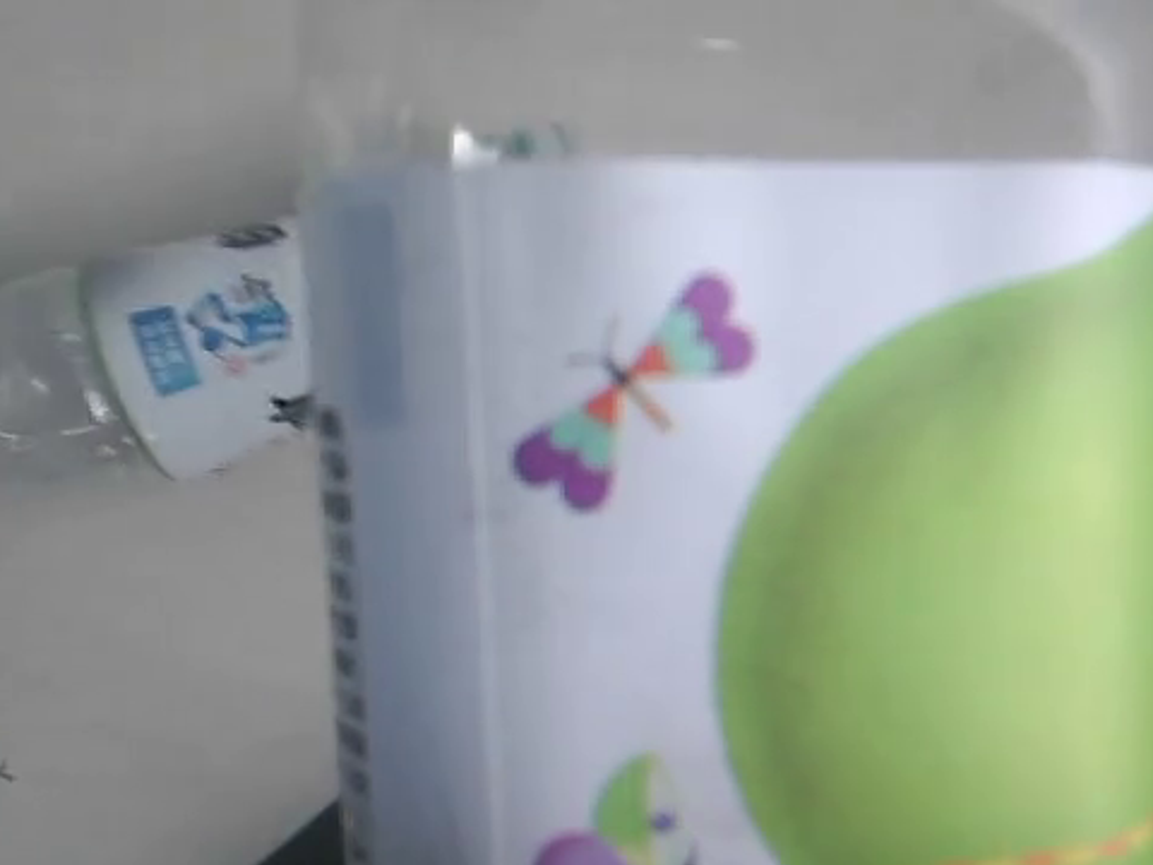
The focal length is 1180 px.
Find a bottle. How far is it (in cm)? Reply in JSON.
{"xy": [157, 359], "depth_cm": 31.7}
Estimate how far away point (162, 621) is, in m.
0.38
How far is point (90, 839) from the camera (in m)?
0.37
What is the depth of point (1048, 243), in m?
0.07
